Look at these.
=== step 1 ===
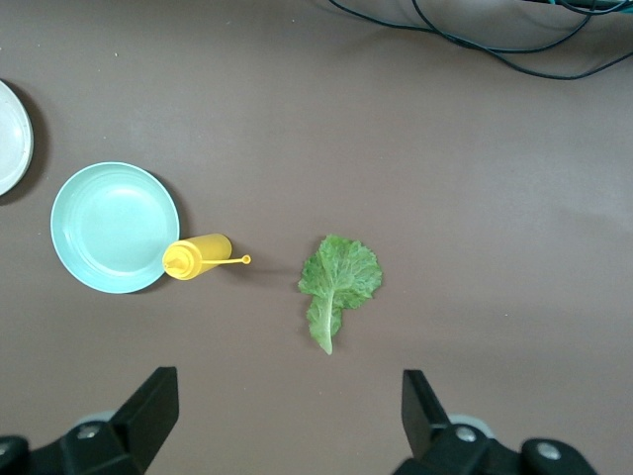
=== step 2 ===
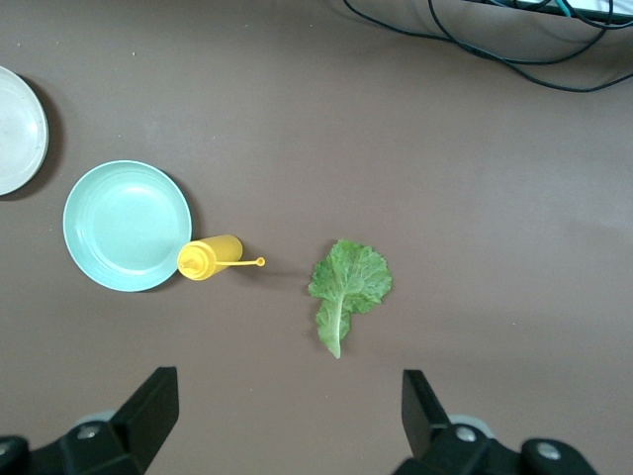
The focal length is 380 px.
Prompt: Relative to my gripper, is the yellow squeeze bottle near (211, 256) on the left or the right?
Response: Left

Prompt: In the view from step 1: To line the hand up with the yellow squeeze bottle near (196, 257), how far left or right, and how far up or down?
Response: Left: 132 mm, up: 4 mm

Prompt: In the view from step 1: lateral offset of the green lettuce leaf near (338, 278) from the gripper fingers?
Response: Right: 44 mm

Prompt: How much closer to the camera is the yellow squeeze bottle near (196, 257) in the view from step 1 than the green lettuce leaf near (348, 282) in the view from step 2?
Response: 124 mm

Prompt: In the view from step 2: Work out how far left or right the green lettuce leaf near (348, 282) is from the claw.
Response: Right: 59 mm

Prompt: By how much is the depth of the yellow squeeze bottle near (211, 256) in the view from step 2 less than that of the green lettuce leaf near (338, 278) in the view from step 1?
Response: 121 mm

